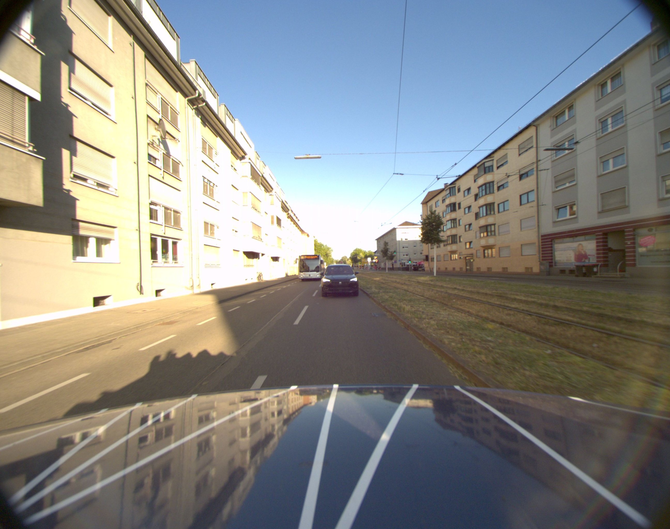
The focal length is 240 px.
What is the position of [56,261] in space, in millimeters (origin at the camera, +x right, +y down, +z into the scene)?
(-8367, -178, 7048)

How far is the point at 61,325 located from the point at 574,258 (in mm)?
31863

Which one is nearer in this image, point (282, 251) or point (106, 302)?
point (106, 302)

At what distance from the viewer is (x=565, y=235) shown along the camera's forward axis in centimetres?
2095

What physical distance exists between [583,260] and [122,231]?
3097cm

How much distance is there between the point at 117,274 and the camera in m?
9.01

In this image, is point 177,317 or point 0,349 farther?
point 177,317

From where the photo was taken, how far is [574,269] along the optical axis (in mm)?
20303

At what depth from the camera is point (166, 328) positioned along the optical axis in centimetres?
704

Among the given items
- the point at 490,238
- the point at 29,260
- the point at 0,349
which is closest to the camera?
the point at 0,349

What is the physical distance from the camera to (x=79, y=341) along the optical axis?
17.8 feet

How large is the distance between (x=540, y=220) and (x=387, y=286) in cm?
1877

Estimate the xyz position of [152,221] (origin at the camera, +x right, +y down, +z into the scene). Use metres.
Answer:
(-8.78, -2.17, 11.25)

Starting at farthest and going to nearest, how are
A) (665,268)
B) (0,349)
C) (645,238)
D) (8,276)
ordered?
(645,238) > (665,268) > (8,276) > (0,349)

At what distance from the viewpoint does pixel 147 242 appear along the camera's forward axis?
10485 millimetres

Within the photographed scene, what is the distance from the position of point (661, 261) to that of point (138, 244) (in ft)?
96.5

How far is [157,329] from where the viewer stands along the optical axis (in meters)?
6.95

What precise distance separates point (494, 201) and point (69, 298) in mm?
37845

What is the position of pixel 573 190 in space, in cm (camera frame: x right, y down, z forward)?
(2039, -659, 2019)

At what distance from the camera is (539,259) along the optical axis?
2390 cm

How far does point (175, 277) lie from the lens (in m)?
12.3

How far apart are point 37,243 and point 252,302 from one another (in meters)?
7.04

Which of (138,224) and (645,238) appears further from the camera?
(645,238)
